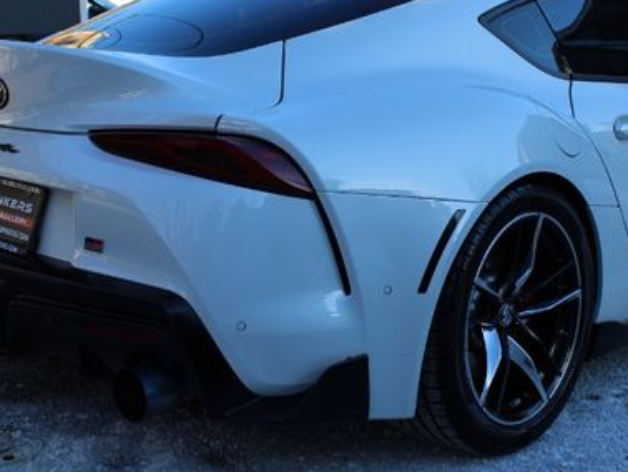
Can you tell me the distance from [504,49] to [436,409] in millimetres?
1113

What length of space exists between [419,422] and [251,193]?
2.83 feet

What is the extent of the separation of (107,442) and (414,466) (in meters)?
0.93

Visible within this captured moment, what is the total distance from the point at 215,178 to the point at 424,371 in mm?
790

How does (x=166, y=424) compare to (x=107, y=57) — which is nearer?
(x=107, y=57)

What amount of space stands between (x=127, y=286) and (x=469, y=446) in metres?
1.07

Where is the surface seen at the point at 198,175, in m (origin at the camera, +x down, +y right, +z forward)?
(-0.15, -0.28, 2.63)

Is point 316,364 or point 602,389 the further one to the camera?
point 602,389

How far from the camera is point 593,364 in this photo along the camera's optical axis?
12.9 feet

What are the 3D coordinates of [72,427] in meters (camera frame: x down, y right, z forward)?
(0.59, -0.75, 3.39)

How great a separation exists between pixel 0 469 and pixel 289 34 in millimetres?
1473

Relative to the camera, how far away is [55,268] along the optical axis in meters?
2.86

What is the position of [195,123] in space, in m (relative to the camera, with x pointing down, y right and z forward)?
(-0.28, -0.29, 2.64)

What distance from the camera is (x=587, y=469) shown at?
305 centimetres

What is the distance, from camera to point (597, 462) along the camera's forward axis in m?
3.09

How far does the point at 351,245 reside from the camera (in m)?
2.69

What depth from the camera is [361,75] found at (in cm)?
289

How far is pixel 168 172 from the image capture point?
2664 millimetres

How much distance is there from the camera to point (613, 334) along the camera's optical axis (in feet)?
11.5

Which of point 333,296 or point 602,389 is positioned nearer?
point 333,296

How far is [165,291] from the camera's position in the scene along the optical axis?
2.66m
